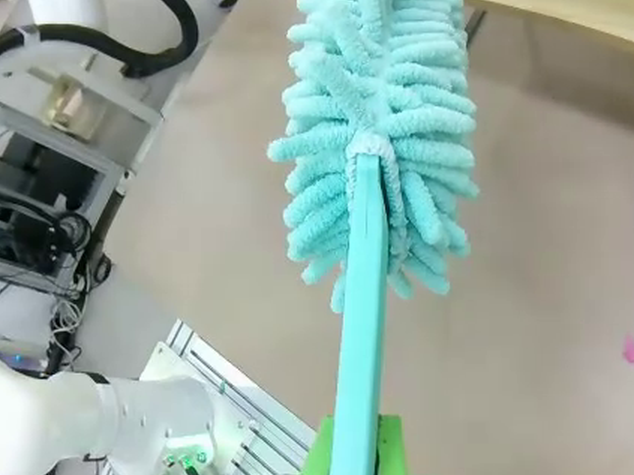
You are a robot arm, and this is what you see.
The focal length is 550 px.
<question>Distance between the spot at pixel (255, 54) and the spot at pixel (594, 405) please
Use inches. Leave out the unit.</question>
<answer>25.1</answer>
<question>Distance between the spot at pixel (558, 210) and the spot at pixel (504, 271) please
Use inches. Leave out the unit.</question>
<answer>3.0</answer>
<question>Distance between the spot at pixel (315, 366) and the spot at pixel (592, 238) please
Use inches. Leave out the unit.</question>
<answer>12.3</answer>
